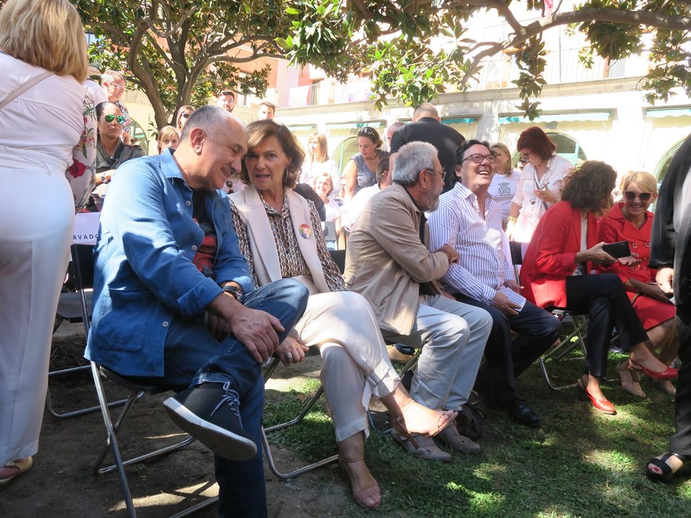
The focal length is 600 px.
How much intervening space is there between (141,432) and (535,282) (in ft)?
9.23

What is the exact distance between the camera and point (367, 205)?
342 centimetres

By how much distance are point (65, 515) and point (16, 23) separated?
1901 millimetres

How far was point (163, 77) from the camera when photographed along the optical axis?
1634cm

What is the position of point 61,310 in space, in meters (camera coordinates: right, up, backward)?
(-1.60, -0.29, -3.39)

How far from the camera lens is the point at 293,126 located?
2813 cm

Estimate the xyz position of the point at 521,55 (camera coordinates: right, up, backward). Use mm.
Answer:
(2015, 2325, -6822)

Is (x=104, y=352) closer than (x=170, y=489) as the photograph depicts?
Yes

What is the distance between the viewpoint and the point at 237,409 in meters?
1.99

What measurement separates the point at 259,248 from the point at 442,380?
121cm

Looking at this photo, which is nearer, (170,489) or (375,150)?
(170,489)

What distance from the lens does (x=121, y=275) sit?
2230 mm

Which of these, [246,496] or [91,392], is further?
[91,392]

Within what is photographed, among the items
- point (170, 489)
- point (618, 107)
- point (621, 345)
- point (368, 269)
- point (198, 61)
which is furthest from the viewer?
point (618, 107)

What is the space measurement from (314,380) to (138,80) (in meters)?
12.1

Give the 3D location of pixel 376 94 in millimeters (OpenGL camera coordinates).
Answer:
(422, 2258, -8190)

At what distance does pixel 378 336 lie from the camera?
276cm

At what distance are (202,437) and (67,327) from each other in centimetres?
341

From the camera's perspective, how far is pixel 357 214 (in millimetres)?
6034

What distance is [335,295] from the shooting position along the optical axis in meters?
2.79

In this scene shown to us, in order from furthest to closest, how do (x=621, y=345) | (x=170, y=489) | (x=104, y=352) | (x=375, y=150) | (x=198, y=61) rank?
1. (x=198, y=61)
2. (x=375, y=150)
3. (x=621, y=345)
4. (x=170, y=489)
5. (x=104, y=352)

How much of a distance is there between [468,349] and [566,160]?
11.7 ft

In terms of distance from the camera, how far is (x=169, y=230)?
2.26 metres
